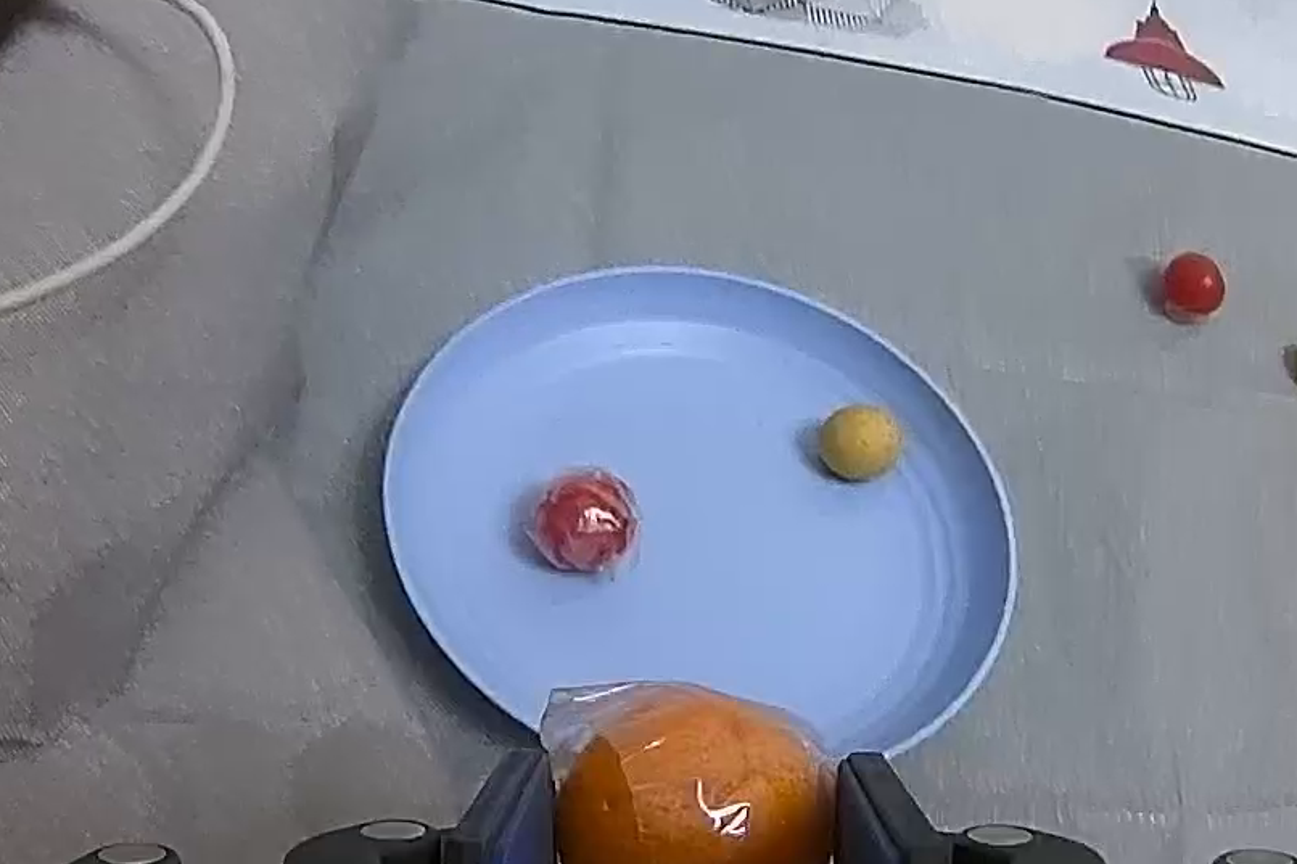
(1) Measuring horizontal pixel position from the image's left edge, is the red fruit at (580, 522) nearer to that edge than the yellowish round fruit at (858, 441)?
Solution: yes
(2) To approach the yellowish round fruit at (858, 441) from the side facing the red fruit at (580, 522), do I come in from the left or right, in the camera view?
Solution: left
